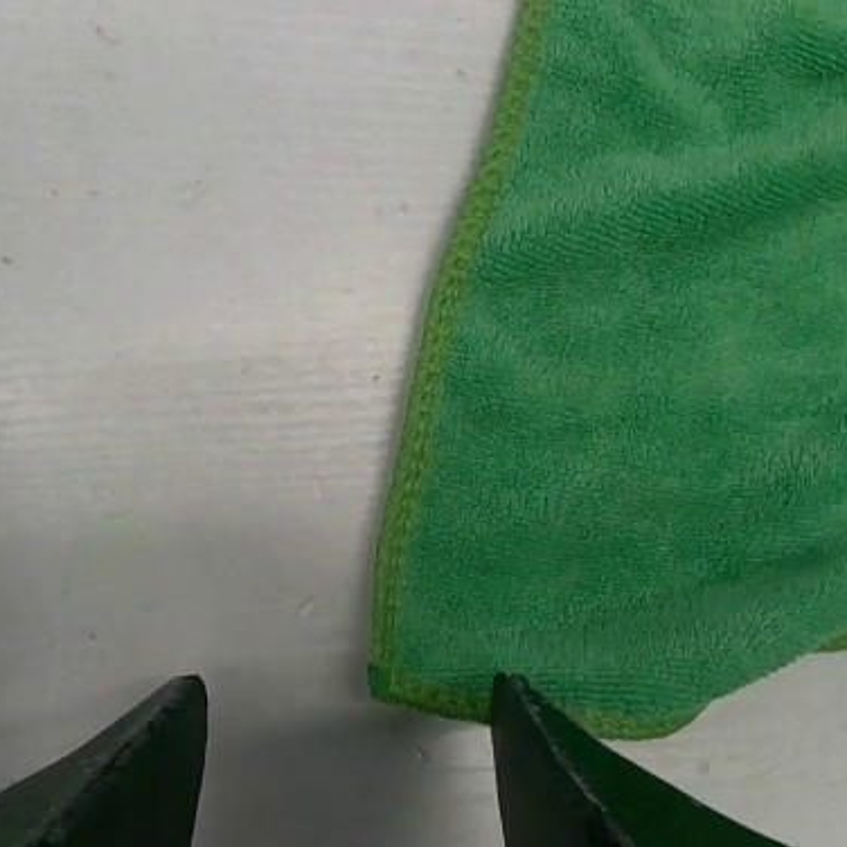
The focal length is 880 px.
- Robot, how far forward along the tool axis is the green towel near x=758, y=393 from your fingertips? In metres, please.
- 0.057 m.
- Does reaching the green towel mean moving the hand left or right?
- Right.
